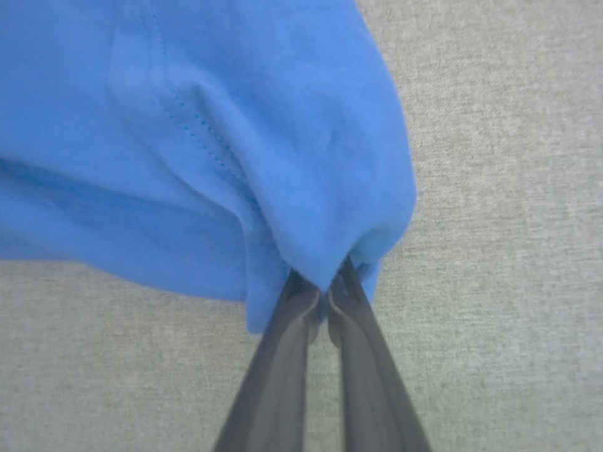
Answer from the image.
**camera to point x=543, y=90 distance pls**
Its depth is about 0.113m.

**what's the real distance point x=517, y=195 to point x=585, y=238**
Around 0.027m.

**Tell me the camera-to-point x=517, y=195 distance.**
The camera is 0.108m from point x=517, y=195.

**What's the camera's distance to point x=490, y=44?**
Depth: 0.118m.

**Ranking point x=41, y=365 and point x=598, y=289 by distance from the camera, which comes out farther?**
Point x=41, y=365 is further away.

